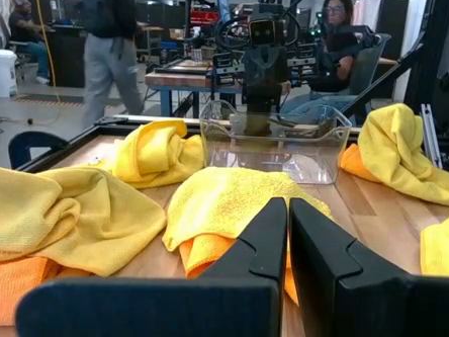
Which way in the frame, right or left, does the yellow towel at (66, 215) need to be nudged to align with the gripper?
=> right
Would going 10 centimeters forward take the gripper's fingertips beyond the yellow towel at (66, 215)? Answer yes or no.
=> no
